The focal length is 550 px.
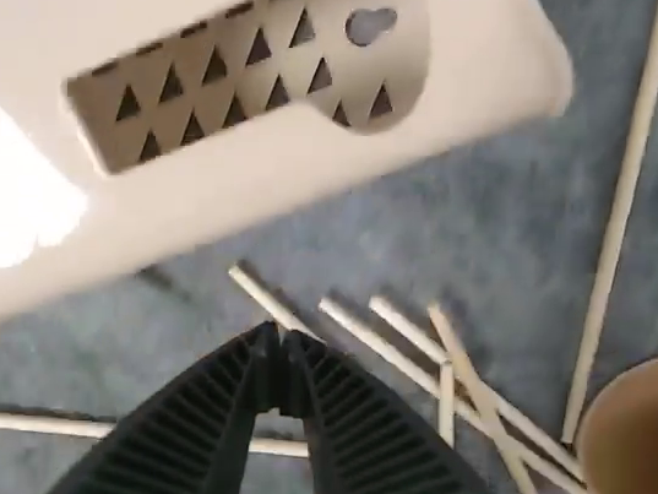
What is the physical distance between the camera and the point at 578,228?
22.0 centimetres

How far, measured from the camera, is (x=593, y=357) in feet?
0.777

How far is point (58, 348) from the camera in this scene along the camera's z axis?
0.215 m

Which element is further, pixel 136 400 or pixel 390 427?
pixel 136 400

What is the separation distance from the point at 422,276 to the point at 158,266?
102 millimetres

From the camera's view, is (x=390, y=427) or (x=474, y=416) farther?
(x=474, y=416)

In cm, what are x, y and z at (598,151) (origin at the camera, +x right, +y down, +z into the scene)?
(10.0, -3.5, 21.1)

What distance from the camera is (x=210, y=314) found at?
0.217 meters

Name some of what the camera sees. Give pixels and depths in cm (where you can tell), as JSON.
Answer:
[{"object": "basket", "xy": [228, 95]}, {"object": "cup", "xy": [651, 437], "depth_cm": 22.5}, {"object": "chopstick", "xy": [254, 292], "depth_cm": 21.3}]

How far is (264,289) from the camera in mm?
215

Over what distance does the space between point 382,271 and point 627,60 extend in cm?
11.5

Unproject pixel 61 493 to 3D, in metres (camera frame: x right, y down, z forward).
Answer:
(-0.039, 0.036, 0.079)

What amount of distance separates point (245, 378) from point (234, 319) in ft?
0.359

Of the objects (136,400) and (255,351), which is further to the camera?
(136,400)

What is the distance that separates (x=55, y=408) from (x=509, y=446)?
7.40 inches

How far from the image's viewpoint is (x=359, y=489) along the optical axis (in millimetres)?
85

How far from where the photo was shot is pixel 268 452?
9.32 inches

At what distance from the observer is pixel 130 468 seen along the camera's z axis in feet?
0.282
